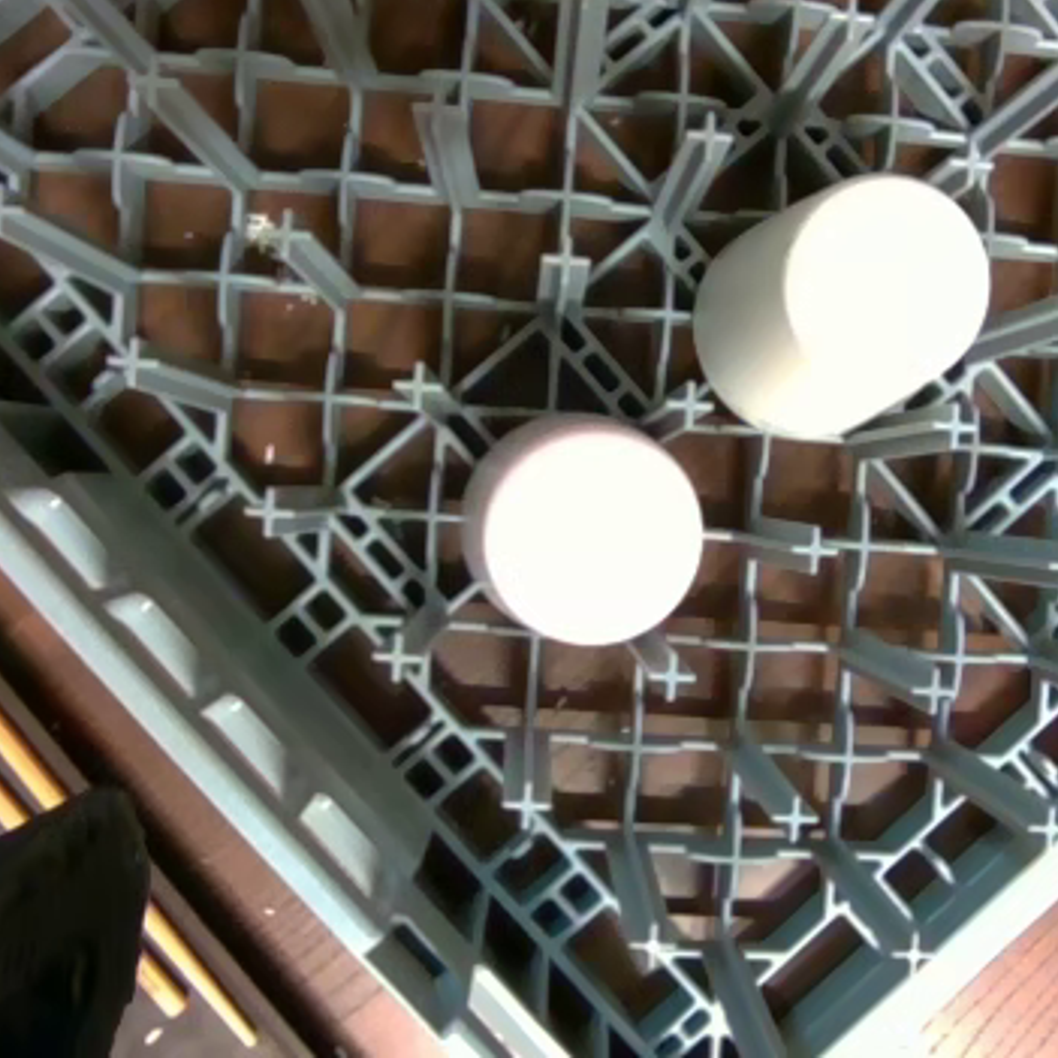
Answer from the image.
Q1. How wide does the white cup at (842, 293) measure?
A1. The estimated width of the white cup at (842, 293) is 6.1 centimeters.

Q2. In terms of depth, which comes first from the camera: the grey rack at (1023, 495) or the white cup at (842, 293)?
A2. Between the grey rack at (1023, 495) and the white cup at (842, 293), the one that comes first in depth is the white cup.

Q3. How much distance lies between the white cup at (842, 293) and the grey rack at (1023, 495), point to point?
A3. The Euclidean distance from the white cup at (842, 293) to the grey rack at (1023, 495) measures 14.2 centimeters.

